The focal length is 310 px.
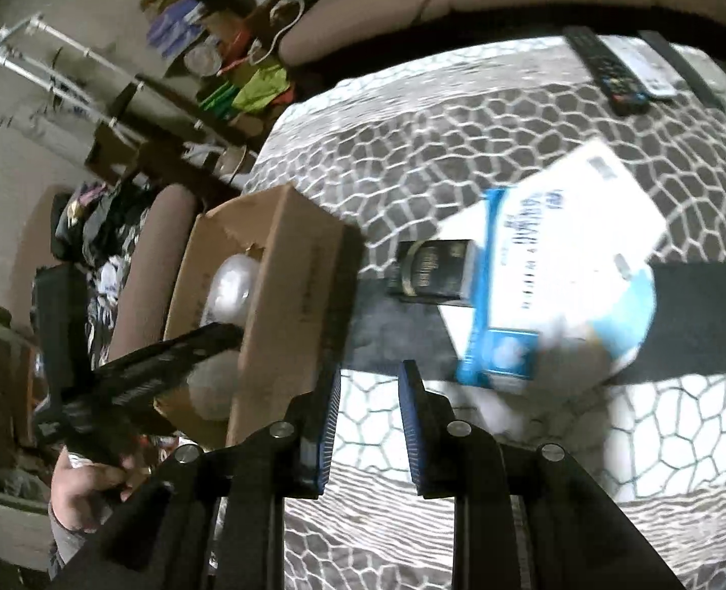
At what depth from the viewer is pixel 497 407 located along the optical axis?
20.8 cm

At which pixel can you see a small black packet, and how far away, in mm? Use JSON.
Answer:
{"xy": [433, 271], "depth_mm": 240}

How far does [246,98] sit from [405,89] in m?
1.062

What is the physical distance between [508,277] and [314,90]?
1.139m

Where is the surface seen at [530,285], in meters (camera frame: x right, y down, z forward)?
(0.112, -0.006, 0.188)

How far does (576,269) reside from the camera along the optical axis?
0.190 m

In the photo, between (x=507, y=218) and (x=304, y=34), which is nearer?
(x=507, y=218)

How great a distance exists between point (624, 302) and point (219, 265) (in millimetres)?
392

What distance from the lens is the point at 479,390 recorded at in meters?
0.220

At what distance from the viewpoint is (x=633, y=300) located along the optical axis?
0.155 m

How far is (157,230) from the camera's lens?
77.1 cm

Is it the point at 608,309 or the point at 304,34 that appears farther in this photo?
the point at 304,34

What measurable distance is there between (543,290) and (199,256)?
1.096ft

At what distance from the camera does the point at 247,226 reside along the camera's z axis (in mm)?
330

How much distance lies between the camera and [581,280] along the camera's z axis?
0.616ft

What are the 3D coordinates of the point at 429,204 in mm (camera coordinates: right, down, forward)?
(66, -89, 294)

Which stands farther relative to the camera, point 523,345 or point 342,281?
point 342,281

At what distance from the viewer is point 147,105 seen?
3.326 feet

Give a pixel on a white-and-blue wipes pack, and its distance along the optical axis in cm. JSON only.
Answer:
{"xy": [560, 279], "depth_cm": 18.0}
